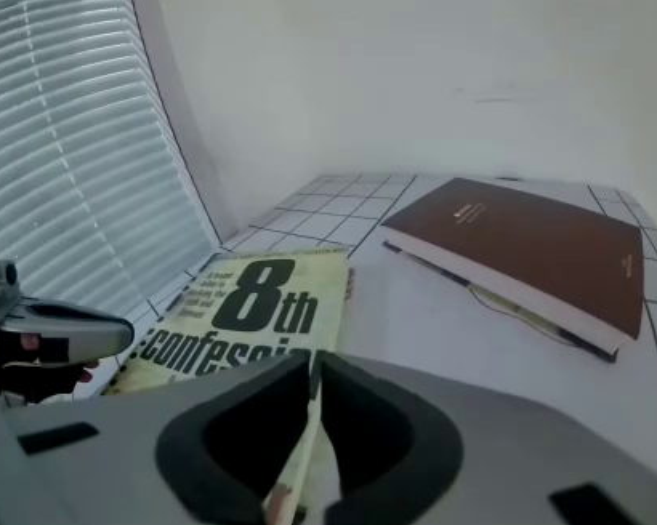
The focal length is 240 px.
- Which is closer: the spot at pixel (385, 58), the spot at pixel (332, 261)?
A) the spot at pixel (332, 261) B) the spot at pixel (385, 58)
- A) the spot at pixel (332, 261)
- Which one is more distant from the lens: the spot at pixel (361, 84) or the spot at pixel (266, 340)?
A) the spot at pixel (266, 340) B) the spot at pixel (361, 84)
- B) the spot at pixel (361, 84)
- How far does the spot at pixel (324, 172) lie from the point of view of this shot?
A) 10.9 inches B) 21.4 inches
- B) 21.4 inches
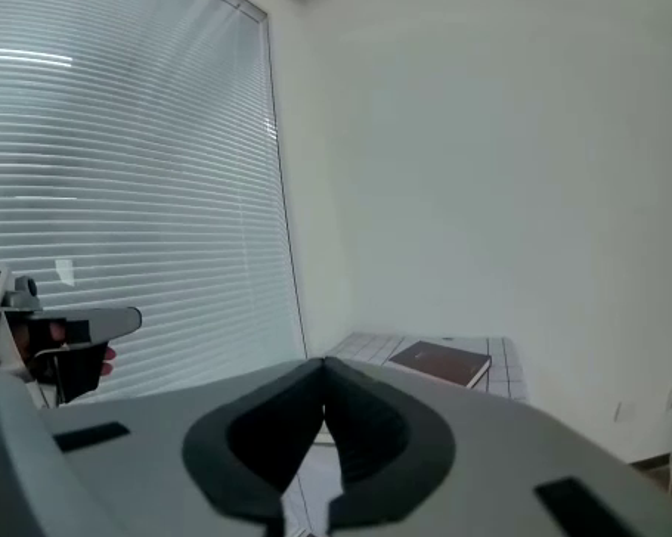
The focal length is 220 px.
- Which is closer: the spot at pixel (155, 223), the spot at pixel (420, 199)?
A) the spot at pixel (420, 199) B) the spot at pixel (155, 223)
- B) the spot at pixel (155, 223)
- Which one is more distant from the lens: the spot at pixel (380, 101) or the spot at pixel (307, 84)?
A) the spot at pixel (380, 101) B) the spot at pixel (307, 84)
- B) the spot at pixel (307, 84)
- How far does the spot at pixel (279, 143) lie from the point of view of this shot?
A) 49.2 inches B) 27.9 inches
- B) 27.9 inches
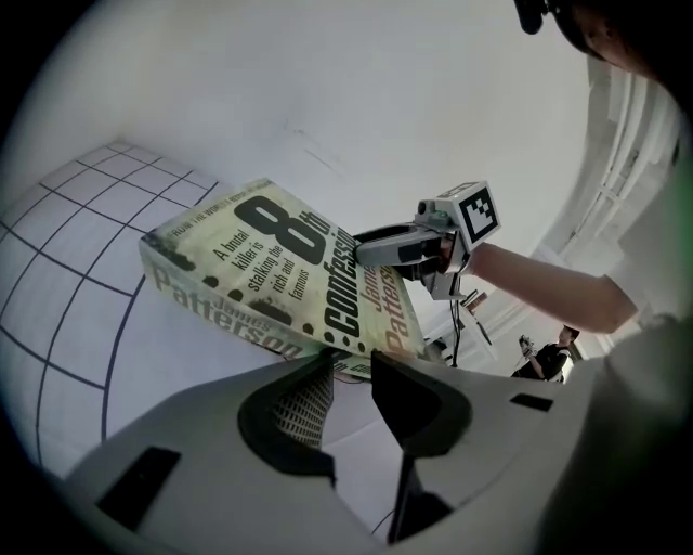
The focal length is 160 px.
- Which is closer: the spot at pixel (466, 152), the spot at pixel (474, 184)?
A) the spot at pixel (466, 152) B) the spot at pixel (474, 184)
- B) the spot at pixel (474, 184)
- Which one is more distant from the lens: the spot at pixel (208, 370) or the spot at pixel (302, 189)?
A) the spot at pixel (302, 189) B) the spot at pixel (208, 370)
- A) the spot at pixel (302, 189)
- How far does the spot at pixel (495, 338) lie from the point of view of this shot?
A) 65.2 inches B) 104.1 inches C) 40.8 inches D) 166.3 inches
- A) 65.2 inches
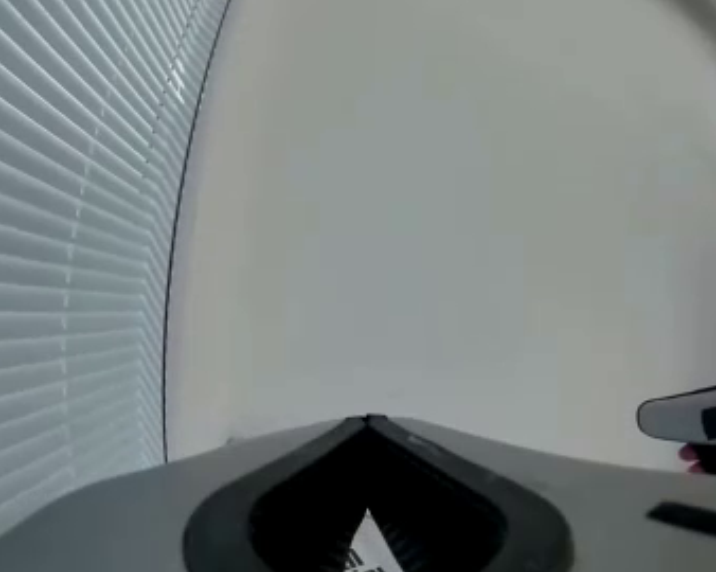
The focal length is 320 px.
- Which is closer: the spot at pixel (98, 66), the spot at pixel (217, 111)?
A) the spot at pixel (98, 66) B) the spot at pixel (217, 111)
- A) the spot at pixel (98, 66)
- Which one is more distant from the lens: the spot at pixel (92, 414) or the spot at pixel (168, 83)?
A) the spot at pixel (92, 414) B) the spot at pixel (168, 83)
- B) the spot at pixel (168, 83)
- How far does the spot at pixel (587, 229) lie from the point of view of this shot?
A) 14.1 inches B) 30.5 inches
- B) 30.5 inches
